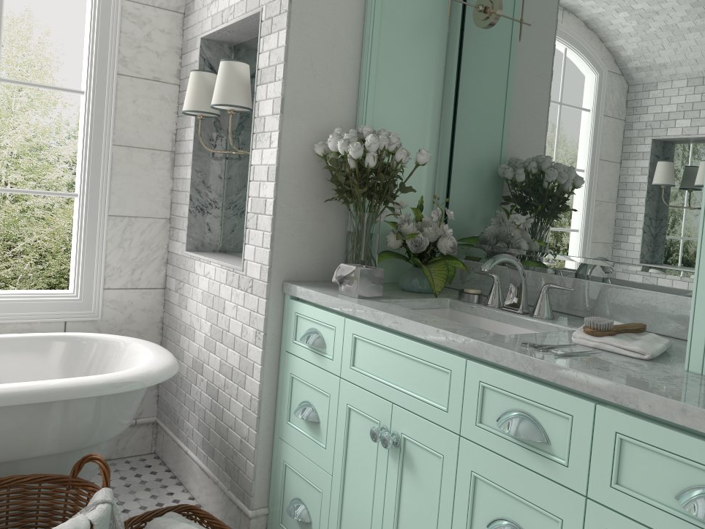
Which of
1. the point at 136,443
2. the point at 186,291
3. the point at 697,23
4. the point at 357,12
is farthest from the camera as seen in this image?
the point at 136,443

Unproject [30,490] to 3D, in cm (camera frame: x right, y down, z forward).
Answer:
(-118, 83, 244)

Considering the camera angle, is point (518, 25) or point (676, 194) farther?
point (518, 25)

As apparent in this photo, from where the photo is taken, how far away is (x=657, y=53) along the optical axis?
6.79 feet

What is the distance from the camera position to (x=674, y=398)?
130 cm

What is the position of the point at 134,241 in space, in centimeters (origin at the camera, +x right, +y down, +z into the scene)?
(-116, -12, 347)

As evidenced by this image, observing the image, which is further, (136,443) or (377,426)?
(136,443)

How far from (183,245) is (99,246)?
0.43m

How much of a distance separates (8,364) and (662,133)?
2.81 m

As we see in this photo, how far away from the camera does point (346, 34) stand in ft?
8.68

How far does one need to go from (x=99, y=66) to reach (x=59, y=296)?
1.18 m

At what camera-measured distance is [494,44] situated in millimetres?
2658

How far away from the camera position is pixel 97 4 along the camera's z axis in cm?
321

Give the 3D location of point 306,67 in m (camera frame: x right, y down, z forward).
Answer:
(-0.18, -0.79, 2.56)

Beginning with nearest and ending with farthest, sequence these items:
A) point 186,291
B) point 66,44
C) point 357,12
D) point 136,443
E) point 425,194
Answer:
point 357,12 → point 425,194 → point 186,291 → point 136,443 → point 66,44

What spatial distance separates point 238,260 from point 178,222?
1.90 feet

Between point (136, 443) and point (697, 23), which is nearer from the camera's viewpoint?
point (697, 23)

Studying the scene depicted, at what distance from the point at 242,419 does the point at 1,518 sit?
91 cm

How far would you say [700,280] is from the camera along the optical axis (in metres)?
1.52

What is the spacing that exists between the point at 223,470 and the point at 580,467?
6.07 feet

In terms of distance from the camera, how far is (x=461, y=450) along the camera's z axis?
1.78 meters

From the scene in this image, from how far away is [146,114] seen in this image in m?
3.42

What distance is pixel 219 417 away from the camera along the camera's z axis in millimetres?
2949
